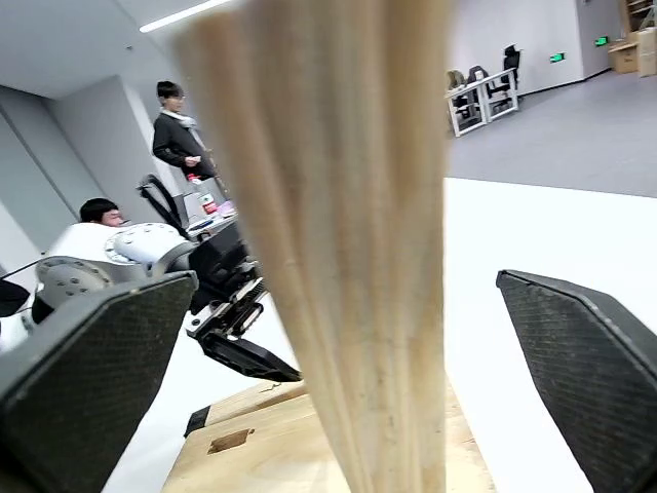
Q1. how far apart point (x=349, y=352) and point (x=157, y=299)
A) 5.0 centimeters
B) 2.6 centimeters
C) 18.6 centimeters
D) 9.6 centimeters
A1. A

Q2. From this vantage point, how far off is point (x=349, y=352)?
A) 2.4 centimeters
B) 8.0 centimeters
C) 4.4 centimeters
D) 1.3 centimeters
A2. B

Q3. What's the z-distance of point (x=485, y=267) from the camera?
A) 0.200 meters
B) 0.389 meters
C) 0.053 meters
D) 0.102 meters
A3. B

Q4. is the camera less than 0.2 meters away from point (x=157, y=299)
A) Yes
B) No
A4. A

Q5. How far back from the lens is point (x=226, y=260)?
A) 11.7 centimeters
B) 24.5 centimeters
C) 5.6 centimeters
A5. B

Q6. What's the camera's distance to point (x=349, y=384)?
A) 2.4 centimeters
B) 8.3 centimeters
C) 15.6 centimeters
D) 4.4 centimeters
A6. B

